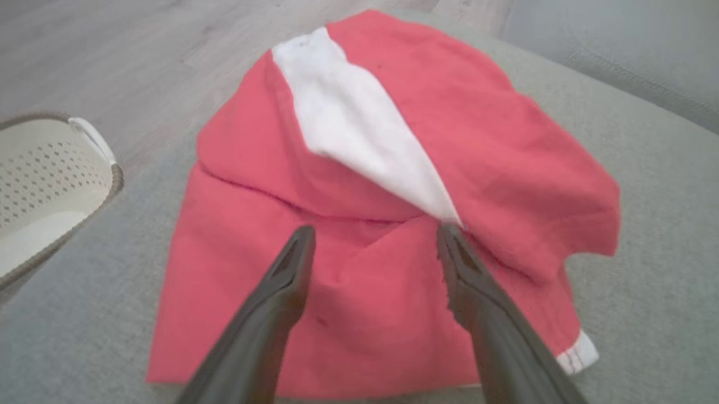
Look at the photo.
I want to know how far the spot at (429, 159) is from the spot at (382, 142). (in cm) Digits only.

1.8

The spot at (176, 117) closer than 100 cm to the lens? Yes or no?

Yes

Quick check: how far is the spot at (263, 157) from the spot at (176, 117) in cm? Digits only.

64.1

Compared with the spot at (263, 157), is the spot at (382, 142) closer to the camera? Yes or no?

Yes

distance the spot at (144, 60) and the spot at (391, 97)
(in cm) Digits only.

86.6

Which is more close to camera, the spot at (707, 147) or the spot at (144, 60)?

spot at (707, 147)

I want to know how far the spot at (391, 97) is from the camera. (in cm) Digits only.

12.4

